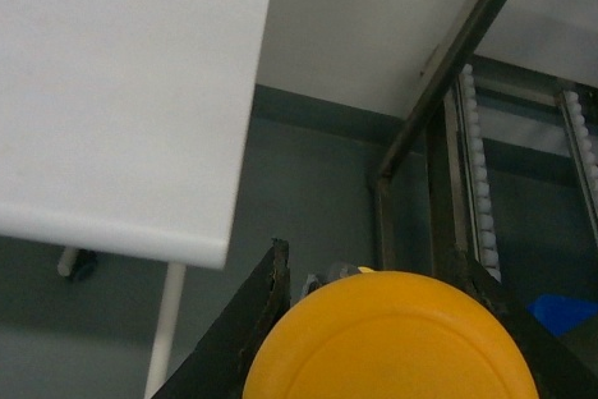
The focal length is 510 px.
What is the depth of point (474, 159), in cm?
103.7
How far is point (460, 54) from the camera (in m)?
0.98
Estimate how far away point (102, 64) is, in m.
0.35
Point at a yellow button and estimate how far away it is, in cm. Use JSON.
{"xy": [385, 356], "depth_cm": 6.2}
